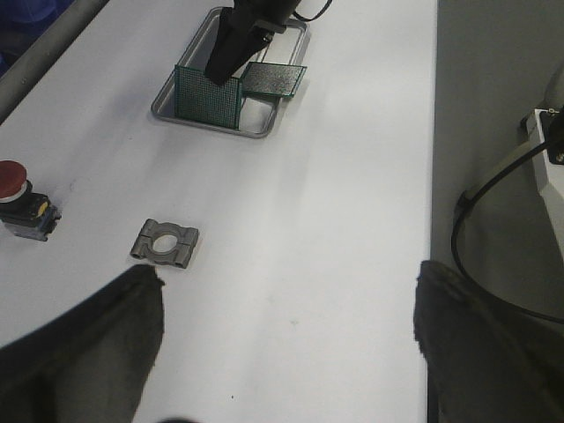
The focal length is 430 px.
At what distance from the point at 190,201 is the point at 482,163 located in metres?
1.26

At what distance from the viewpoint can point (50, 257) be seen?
39.4cm

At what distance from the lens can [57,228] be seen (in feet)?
1.35

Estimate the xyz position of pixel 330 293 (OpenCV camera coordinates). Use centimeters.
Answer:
(4.2, 8.8, 38.3)

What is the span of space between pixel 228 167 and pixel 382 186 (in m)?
0.16

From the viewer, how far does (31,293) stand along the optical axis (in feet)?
1.23

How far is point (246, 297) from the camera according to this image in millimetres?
380

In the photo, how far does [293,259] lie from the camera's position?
40.2 centimetres

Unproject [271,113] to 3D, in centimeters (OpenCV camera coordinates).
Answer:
(-1.3, -9.5, 51.5)

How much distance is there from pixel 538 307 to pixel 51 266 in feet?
3.92

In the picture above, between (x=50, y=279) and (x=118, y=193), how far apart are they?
4.01 inches

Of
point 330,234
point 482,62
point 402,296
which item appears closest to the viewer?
point 402,296

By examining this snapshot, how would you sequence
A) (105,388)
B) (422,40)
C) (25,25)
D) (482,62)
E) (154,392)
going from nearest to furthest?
(105,388)
(154,392)
(25,25)
(422,40)
(482,62)

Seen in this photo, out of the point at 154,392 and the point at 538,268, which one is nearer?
the point at 154,392

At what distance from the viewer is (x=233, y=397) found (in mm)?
333

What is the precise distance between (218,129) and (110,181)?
129 mm

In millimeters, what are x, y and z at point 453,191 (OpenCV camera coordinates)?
(538, -6, 1374)

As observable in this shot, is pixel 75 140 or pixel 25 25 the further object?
pixel 25 25

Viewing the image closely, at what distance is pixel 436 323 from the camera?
0.334ft

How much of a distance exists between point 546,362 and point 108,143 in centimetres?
47.7

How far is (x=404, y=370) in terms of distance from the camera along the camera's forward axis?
0.35 m

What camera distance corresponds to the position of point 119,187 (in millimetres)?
444
